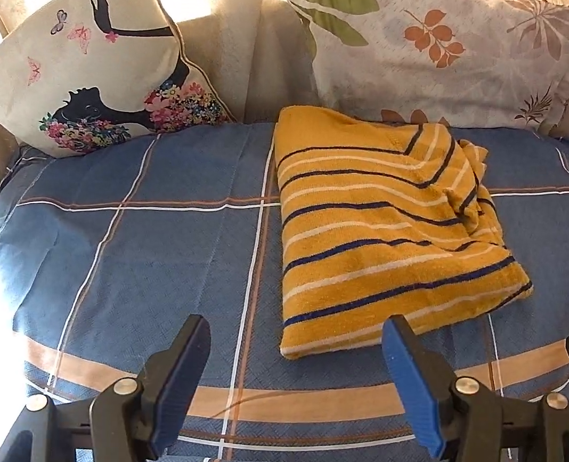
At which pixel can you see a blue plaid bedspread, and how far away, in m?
(140, 260), 0.313 m

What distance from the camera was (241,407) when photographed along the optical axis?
0.21 m

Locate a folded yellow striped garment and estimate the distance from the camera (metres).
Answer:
(385,238), 0.234 metres

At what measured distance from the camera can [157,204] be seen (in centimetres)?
36.3

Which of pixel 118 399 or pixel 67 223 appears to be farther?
pixel 67 223

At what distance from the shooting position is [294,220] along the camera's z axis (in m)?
0.26

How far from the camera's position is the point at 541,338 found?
0.21 m

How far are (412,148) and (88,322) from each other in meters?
0.37

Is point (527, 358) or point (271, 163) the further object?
point (271, 163)

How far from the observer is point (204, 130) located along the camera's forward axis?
0.45 meters

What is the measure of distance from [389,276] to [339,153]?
0.454 feet

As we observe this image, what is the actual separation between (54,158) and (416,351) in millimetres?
606

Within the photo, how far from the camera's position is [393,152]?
0.31m

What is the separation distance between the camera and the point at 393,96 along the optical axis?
0.41m

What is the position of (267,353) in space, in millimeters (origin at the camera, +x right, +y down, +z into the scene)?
(-13, 94, 242)

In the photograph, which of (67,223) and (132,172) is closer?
(67,223)

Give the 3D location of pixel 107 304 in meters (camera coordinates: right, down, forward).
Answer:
(-0.174, 0.071, 0.281)

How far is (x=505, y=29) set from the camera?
292 mm

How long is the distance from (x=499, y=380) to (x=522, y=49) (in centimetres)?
41.1
